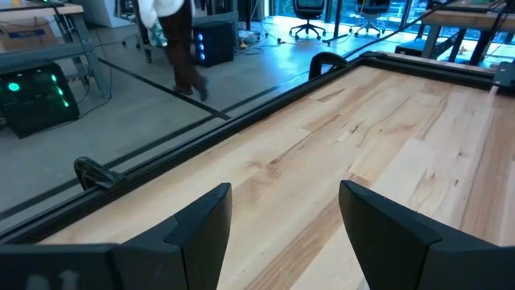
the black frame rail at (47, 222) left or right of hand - left
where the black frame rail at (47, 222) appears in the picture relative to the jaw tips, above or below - below
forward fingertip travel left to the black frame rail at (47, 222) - 13.6 cm
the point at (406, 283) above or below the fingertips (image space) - below
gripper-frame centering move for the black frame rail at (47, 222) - left 24.0 cm, then down 11.5 cm
